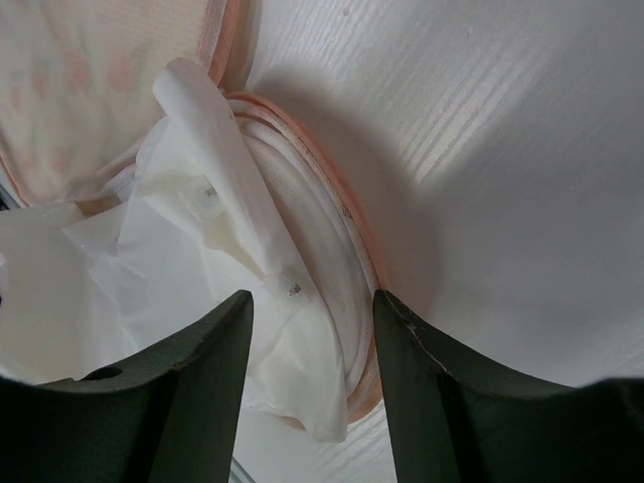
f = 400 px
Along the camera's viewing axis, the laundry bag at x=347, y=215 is 15.1 cm out.
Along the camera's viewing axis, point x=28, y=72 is 27.9 cm out.
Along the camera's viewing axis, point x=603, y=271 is 13.1 cm out.
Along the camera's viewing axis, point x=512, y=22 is 12.0 cm out.
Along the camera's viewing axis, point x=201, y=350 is 8.7 cm out.
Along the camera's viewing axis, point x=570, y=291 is 13.9 cm out.
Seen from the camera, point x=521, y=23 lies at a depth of 12.0 cm.
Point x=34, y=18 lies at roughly 25.2 cm from the camera.
